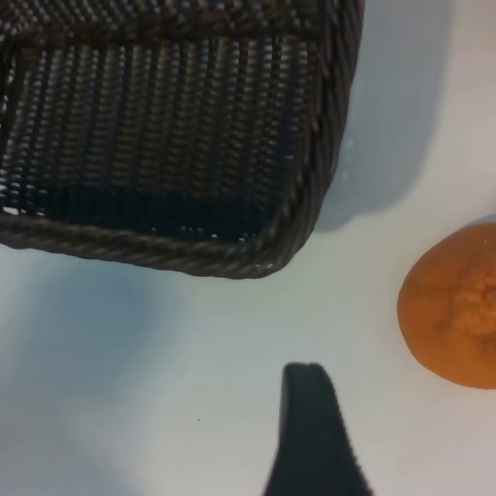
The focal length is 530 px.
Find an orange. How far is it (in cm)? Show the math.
Pixel: (469, 311)
Endpoints: (458, 230), (458, 383)
Apparent size = 383 - 230 = 153 px
True size ≈ 8.3 cm
Distance = focal length · true size / apparent size = 530 · 8.3 / 153 = 28.8 cm
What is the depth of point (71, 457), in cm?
38.9
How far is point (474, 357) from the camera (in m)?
0.271
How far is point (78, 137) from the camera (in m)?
0.405
